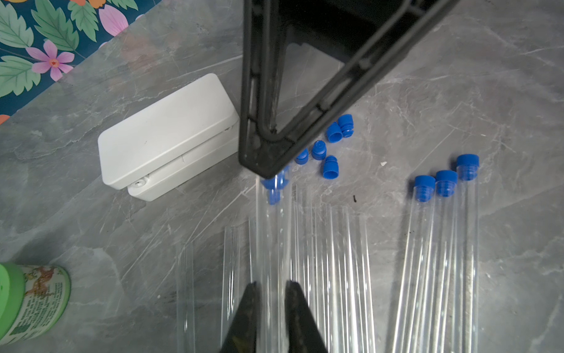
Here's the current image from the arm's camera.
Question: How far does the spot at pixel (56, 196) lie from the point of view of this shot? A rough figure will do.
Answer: 263 mm

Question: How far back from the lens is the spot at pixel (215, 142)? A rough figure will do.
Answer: 224 mm

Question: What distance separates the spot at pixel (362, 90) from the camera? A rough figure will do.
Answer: 71 mm

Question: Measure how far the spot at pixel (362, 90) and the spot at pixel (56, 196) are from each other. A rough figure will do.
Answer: 375 mm

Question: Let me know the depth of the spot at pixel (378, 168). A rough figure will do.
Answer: 215 mm

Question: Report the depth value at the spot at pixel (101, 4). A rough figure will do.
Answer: 356 mm

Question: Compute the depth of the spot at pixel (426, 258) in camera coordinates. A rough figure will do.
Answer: 182 mm

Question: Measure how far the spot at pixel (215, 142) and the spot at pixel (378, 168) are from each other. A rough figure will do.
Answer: 173 mm

